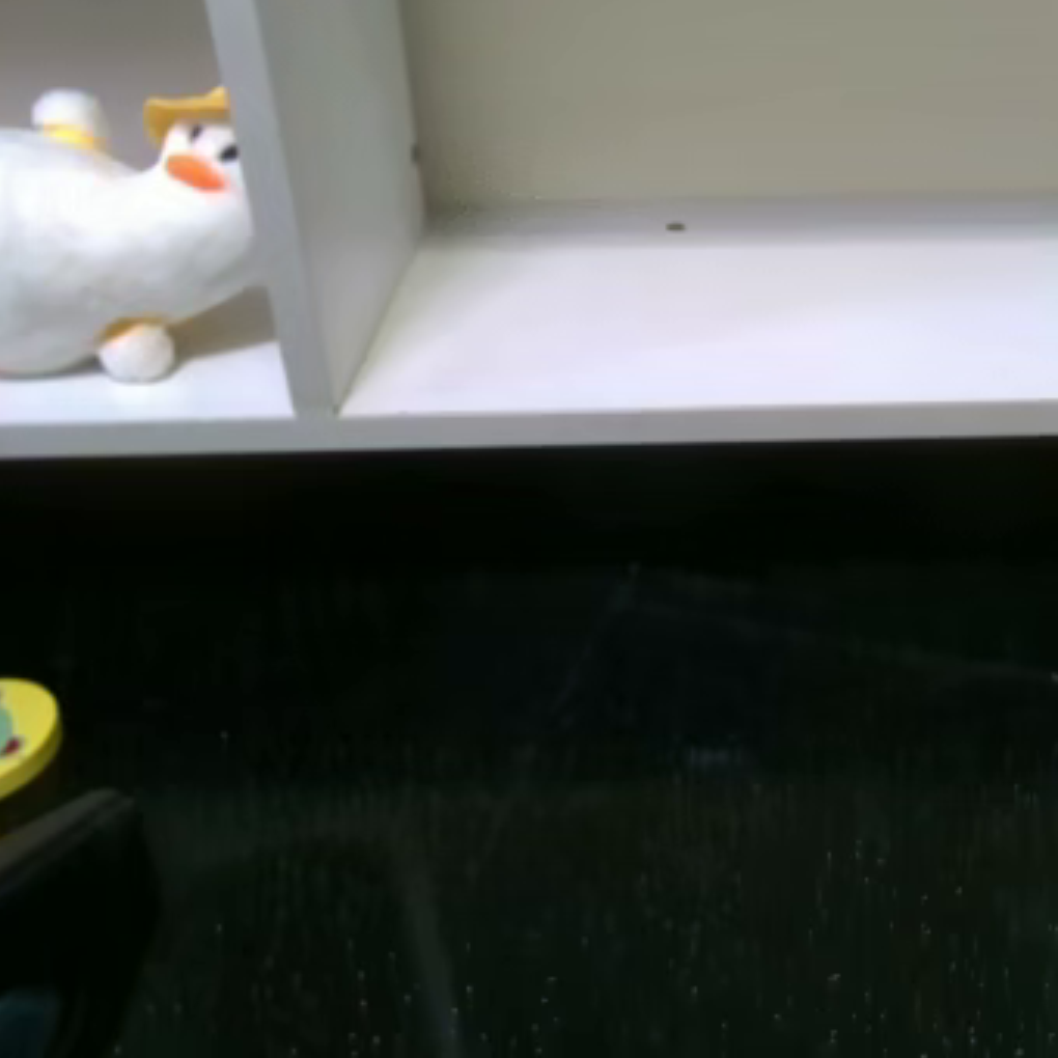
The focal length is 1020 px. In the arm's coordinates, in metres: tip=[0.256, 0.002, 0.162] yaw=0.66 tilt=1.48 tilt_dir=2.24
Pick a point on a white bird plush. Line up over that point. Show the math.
White bird plush: at (70, 250)
Spot straight below the gripper: below the picture
Error right in the picture: about -0.180 m
Error up in the picture: about 0.232 m
Picture right, in the arm's axes = (cos(yaw), sin(yaw)) = (cos(0.66), sin(0.66)) = (0.790, 0.613)
Picture up, in the arm's axes = (-sin(yaw), cos(yaw)) = (-0.613, 0.790)
Move = error right * picture right + error up * picture up = -0.180 * (0.790, 0.613) + 0.232 * (-0.613, 0.790) = (-0.284, 0.073) m
New position = tip + move = (0.256, 0.002) + (-0.284, 0.073) = (-0.028, 0.075) m
Length of the move = sqrt((-0.284)^2 + 0.073^2) = 0.293 m
Already lined up (within 0.02 m)? 0.293 >= 0.02, so no
